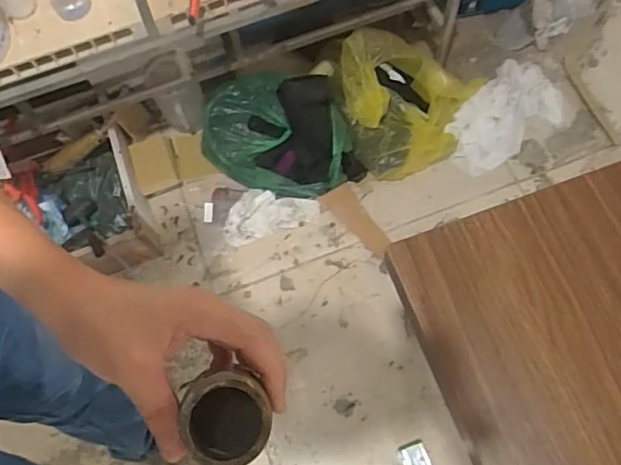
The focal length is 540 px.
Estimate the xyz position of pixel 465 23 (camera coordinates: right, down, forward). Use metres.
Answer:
(0.456, -0.615, 1.602)

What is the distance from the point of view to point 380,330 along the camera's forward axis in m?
1.255

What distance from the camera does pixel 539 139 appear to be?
1.417 metres

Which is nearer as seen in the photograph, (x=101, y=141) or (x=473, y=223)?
(x=473, y=223)

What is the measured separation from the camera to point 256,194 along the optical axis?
1364mm

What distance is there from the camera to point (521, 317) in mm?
436

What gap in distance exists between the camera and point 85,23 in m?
1.015

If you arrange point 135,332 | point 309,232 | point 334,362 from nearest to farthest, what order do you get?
point 135,332 → point 334,362 → point 309,232

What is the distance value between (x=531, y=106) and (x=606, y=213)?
1080 millimetres

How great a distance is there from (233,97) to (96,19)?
1.234 ft

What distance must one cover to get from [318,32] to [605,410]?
1.158m

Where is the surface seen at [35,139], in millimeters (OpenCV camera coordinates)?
(-654, -221, 1296)

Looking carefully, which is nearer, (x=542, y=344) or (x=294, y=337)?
(x=542, y=344)

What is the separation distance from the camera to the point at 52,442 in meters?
1.182

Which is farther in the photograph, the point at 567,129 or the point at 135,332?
the point at 567,129

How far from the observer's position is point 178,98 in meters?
1.320

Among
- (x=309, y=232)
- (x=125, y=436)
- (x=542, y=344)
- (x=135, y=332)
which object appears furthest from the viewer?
(x=309, y=232)

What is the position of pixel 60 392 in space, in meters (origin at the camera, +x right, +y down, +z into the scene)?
(-0.353, 0.226, 0.769)

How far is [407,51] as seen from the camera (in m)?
1.376

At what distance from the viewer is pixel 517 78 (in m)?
1.462

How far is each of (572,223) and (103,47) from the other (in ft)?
2.952

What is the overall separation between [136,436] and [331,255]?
58.8 cm

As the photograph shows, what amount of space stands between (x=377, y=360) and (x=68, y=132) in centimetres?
92.0
